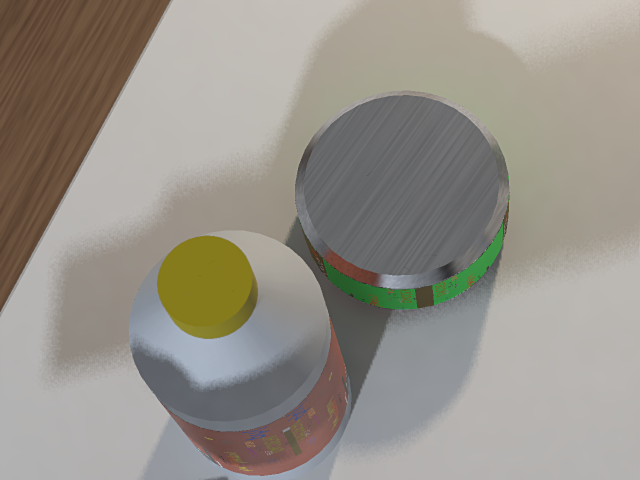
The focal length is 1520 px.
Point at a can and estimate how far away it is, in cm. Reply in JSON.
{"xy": [403, 199], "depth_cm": 59.4}
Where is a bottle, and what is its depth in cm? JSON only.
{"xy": [243, 354], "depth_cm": 48.7}
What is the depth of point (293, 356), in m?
0.498
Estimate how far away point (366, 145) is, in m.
0.604
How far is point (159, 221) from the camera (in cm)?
64.0
